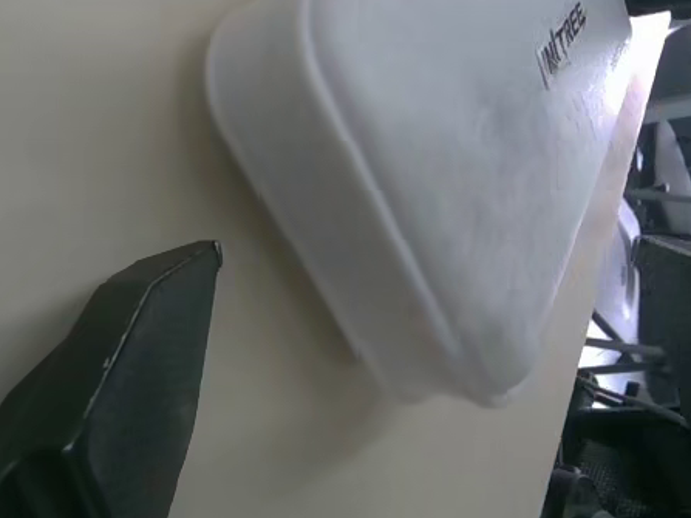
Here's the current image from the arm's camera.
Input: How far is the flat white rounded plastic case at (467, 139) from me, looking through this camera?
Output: Looks like 100 millimeters.
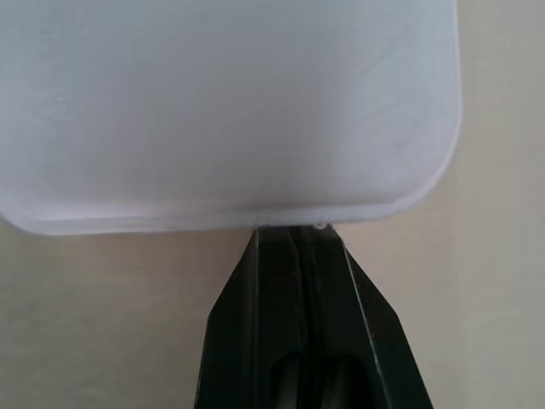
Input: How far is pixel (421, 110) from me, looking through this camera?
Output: Looks like 91 millimeters.
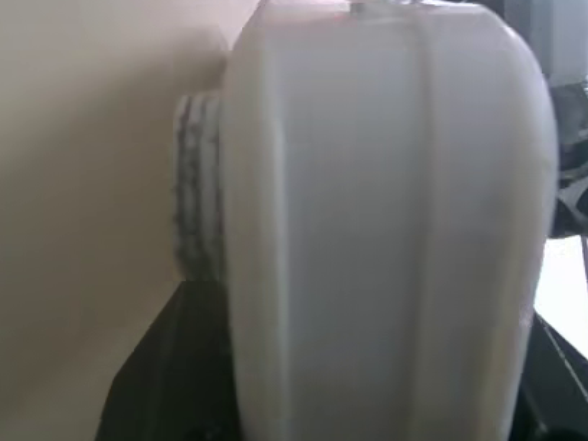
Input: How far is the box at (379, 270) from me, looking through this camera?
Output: Looks like 58 millimeters.
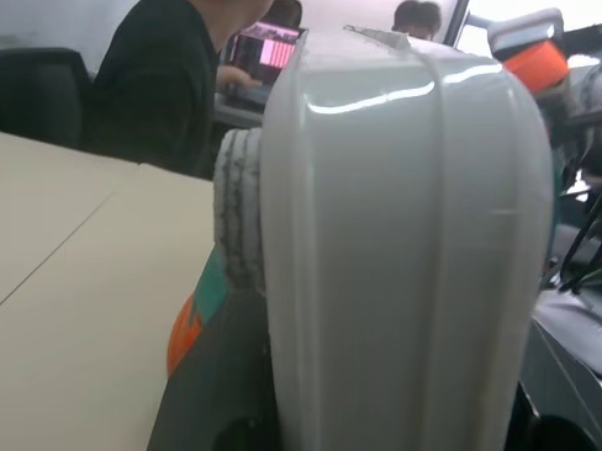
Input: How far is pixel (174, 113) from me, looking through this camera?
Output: Looks like 832 millimeters.
